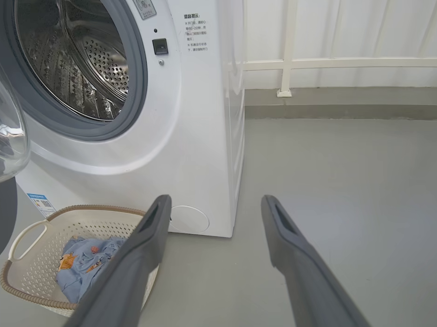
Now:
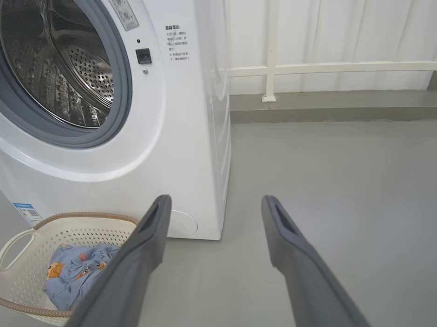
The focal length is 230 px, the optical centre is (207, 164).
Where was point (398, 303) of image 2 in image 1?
[416, 310]
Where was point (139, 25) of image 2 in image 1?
[157, 14]
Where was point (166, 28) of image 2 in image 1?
[185, 16]
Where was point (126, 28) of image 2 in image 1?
[143, 17]
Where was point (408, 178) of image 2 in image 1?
[429, 180]
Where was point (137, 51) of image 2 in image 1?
[154, 41]
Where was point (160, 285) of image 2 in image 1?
[171, 281]
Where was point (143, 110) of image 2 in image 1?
[158, 103]
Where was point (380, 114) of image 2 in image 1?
[401, 112]
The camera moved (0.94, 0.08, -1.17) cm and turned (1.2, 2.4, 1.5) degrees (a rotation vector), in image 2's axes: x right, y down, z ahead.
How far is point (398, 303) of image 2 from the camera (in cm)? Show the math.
Same point in image 1: (416, 310)
Lens distortion: too large to triangulate
Estimated depth: about 42.8 cm
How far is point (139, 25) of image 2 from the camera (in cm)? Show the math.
Same point in image 1: (157, 14)
Lens distortion: small
Without the rotation = (157, 14) rotated by (-1.2, -2.4, -1.5) degrees = (144, 21)
Disparity in x = 144 - 139 = 5 px, too small to triangulate
Estimated depth: about 32.3 cm
